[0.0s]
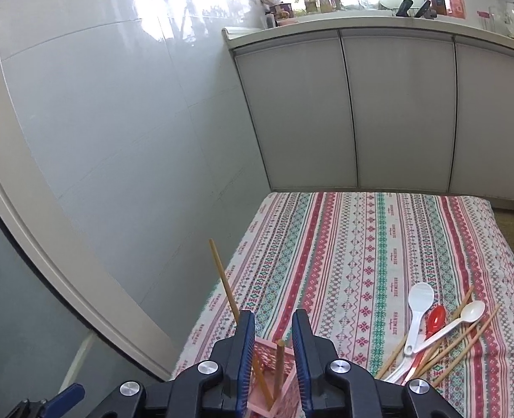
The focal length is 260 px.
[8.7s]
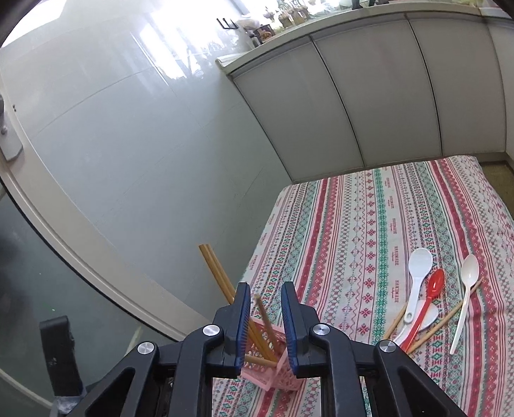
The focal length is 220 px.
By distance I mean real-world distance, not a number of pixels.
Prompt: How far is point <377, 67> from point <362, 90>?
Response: Approximately 12.8 cm.

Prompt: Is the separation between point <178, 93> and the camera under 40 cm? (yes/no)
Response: No.

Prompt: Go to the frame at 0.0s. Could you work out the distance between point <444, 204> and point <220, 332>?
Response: Approximately 55.3 cm.

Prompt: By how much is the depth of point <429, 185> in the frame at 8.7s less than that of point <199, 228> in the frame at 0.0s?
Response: 35.8 cm.

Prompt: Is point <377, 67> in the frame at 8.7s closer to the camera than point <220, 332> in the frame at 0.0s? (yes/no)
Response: No.

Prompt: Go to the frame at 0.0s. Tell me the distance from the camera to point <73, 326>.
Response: Approximately 27.0 cm.

